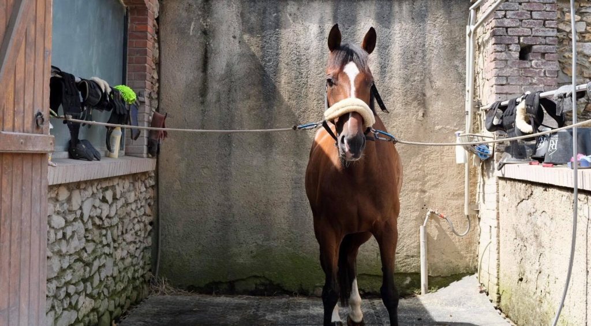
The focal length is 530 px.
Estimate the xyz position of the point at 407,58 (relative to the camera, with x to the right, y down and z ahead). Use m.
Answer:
(1.20, -1.12, 5.70)

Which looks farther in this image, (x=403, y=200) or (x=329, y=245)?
(x=403, y=200)

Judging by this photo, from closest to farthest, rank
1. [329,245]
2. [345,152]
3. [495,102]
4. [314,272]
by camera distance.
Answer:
[345,152] < [329,245] < [495,102] < [314,272]

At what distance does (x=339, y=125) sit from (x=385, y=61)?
2894 millimetres

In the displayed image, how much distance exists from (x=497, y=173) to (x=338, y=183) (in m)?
2.14

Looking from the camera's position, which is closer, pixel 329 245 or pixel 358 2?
pixel 329 245

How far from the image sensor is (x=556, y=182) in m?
3.52

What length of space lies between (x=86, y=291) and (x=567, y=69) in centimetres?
463

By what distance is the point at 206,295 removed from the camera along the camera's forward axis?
5590 millimetres

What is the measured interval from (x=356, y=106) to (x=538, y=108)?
1737 millimetres

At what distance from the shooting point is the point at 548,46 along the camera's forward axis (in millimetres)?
4887

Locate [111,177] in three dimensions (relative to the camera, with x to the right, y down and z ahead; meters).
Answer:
(-1.53, 0.12, 4.44)

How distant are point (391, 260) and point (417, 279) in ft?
6.96

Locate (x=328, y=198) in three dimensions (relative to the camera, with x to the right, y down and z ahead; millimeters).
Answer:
(217, 236, 3535)

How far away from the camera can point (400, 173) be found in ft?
14.7

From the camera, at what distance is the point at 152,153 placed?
5.45m

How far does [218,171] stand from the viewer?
570 cm

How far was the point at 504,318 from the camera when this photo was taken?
4598 mm

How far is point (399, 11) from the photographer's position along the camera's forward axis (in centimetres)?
572

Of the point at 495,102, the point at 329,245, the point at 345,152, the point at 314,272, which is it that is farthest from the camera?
the point at 314,272

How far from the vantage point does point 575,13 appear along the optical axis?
4.91 metres

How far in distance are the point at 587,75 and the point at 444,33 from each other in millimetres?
1456
